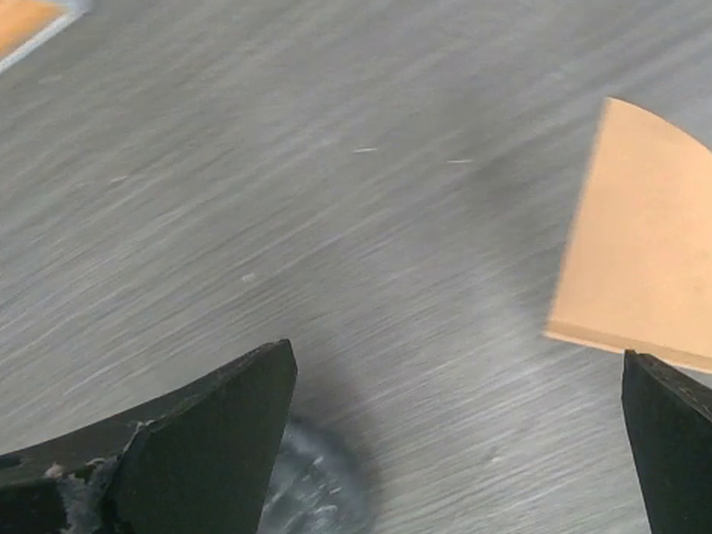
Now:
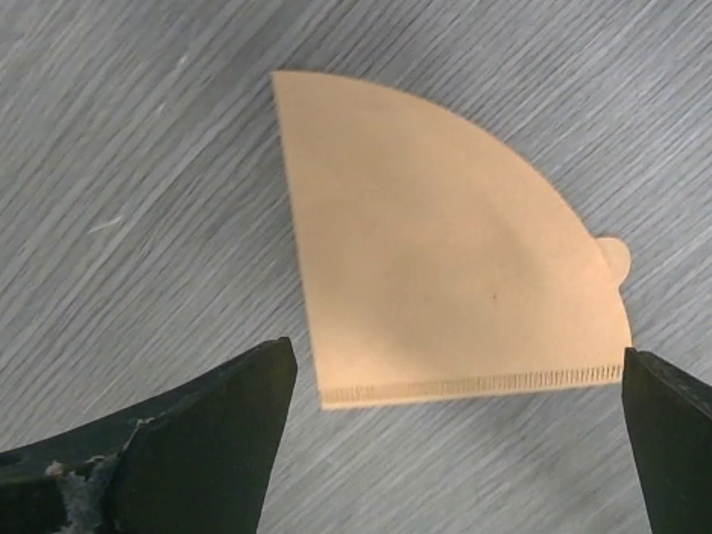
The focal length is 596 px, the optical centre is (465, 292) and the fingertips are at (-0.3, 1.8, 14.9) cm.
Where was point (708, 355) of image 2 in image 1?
out of view
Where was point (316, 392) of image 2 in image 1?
[543, 322]
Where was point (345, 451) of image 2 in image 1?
[545, 374]
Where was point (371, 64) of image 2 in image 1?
[672, 111]
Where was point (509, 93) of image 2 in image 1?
out of view
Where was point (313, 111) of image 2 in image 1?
[624, 130]
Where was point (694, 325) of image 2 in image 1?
out of view
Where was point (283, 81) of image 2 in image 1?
[613, 104]
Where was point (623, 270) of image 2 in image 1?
out of view
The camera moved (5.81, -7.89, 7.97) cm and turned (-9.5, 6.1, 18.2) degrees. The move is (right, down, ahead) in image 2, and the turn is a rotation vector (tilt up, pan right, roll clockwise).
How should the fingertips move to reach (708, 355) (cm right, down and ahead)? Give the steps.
In image 1: out of view, so can't triangulate
Depth by eye ~ 21.9 cm
Right of the camera = (x - centre x) * depth / focal length = (708 - 465) * 21.9 / 596 = 8.9 cm
Down from the camera = (y - centre y) * depth / focal length = (355 - 292) * 21.9 / 596 = 2.3 cm
Offset = (right, down, depth) - fingertips = (8.9, 2.3, 21.9) - (-0.3, 1.8, 14.9) = (9.2, 0.5, 7.0) cm
Between the fingers? no
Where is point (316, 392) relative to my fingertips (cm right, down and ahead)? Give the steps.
In image 1: (543, 322)
Lens distortion: small
Corrected for the turn = (543, 322) rotated by (9.5, -6.1, -18.2) degrees = (470, 209)
Disparity in y = 209 - 392 = -183 px
Pixels from centre = 209 - 292 = -83 px
Depth = (focal length * move down - pixels from centre * move ahead) / disparity = (596 * (-7.89) - (-83) * 7.97) / (-183) = (-4702.44 - (-661.51)) / (-183) = -4040.93 / (-183) = 22.1 cm
Right of the camera = (x - centre x) * depth / focal length = (316 - 465) * 22.1 / 596 = -5.5 cm
Down from the camera = (y - centre y) * depth / focal length = (392 - 292) * 22.1 / 596 = 3.7 cm
Offset = (right, down, depth) - fingertips = (-5.5, 3.7, 22.1) - (-0.3, 1.8, 14.9) = (-5.2, 1.9, 7.2) cm
Between the fingers? no
